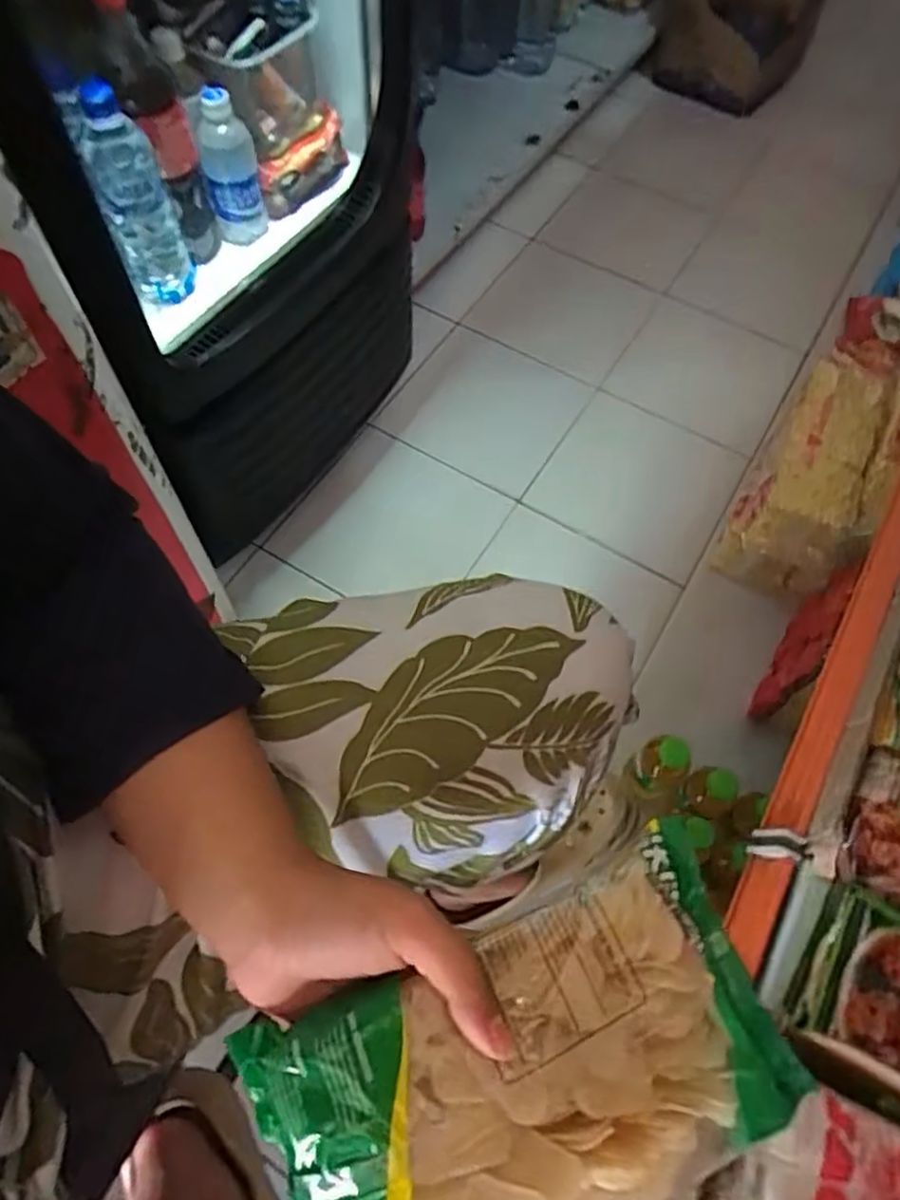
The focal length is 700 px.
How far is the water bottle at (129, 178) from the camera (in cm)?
75.8
